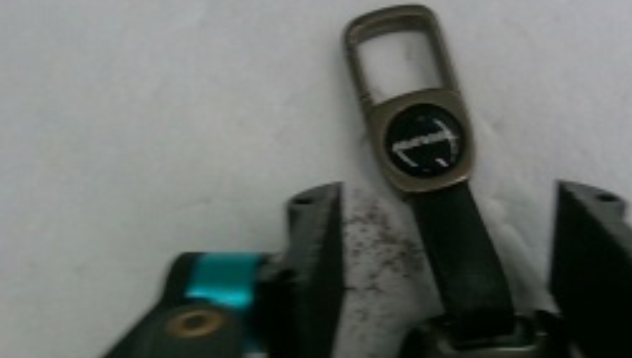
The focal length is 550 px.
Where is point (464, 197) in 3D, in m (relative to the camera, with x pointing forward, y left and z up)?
(0.099, -0.028, -0.004)

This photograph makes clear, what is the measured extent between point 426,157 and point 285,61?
0.040 meters

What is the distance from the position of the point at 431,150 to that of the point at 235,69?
0.048 metres

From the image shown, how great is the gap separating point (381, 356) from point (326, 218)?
0.116 ft

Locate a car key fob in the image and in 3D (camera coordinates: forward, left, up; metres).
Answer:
(424, 144), at (0.104, -0.021, 0.007)

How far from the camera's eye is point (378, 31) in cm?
12.0

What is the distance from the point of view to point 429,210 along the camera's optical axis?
0.100 meters

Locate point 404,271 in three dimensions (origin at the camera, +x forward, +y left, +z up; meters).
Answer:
(0.106, -0.018, -0.018)

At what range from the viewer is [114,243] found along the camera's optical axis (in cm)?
11.6

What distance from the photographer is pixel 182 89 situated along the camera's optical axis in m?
0.124

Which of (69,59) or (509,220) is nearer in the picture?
(509,220)

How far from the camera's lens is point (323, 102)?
0.119 meters

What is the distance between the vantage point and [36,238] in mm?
118

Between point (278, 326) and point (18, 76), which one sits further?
point (18, 76)

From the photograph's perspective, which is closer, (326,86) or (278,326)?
(278,326)

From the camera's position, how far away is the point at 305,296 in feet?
0.225

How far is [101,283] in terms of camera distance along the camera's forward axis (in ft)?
0.373
